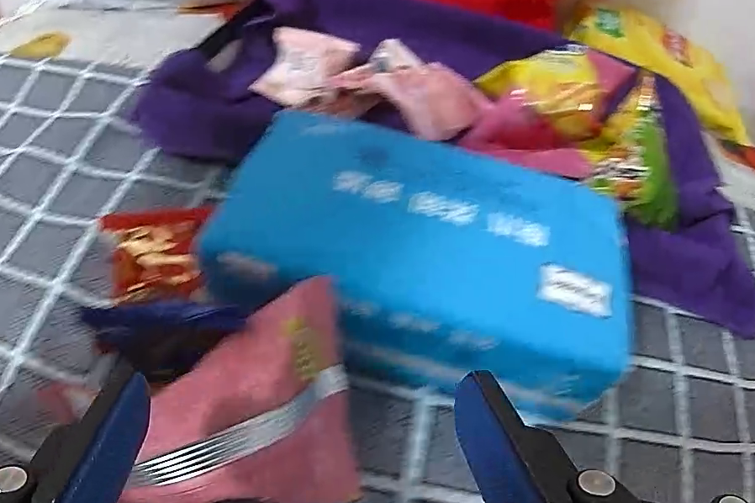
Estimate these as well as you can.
Which is the closer of the two, the purple cloth at pixel (197, 111) or the yellow chips bag at pixel (630, 35)?
the purple cloth
How wide is the blue pack where the fingers would close on it?
approx. 9.3 centimeters
From this vantage point, how far off is the blue pack?
approx. 16.5 centimeters
